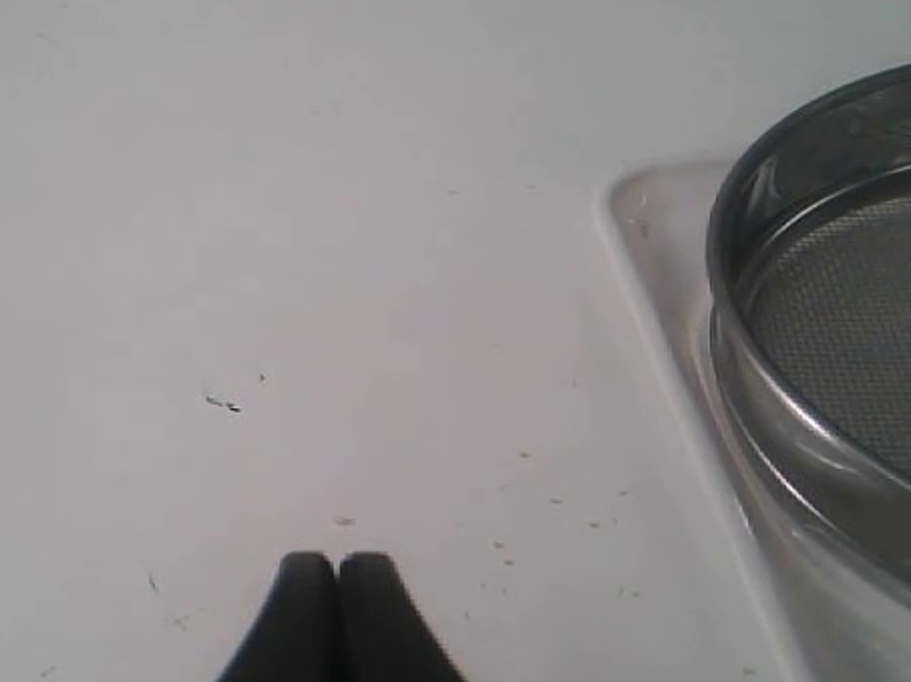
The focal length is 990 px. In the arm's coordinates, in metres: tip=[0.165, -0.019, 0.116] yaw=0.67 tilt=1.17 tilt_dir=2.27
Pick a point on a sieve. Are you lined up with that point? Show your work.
Sieve: at (807, 429)
Spot straight below the gripper: below the picture
Gap right in the picture ≈ 0.108 m
Gap up in the picture ≈ 0.094 m
Picture right, in the arm's axes = (cos(yaw), sin(yaw)) = (cos(0.67), sin(0.67)) = (0.784, 0.621)
Picture up, in the arm's axes = (-sin(yaw), cos(yaw)) = (-0.621, 0.784)
Move = gap right × picture right + gap up × picture up = 0.108 × (0.784, 0.621) + 0.094 × (-0.621, 0.784) = (0.026, 0.141) m
Target = tip + move = (0.165, -0.019) + (0.026, 0.141) = (0.191, 0.122) m
Distance to move = √(0.026² + 0.141²) = 0.143 m
Lined up (within 0.02 m)? 0.143 ≥ 0.02, so no
